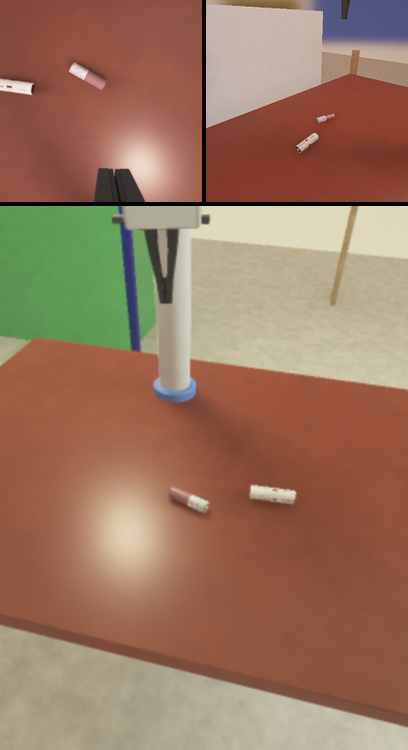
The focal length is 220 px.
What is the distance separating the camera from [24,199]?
43.9cm

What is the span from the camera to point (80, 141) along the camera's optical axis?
41.6 cm

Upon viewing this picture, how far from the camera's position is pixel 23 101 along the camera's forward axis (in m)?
0.402

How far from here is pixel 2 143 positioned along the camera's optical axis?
1.368 feet

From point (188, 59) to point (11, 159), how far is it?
1.237ft

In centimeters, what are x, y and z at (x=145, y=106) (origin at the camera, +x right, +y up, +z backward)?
(8.0, -0.9, -40.3)

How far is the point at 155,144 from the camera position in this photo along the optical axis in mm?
416

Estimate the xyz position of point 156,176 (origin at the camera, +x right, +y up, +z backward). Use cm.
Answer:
(10.7, -14.5, -42.8)

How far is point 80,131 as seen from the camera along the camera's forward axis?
412 millimetres

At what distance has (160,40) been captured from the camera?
38.3 centimetres

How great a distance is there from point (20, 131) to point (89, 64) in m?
0.183

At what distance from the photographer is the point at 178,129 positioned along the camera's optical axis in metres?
0.411

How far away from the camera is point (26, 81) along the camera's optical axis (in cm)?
39.5

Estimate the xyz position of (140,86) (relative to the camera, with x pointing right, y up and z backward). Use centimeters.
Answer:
(7.0, 2.5, -39.7)

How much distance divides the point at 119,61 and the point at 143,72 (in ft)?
0.156
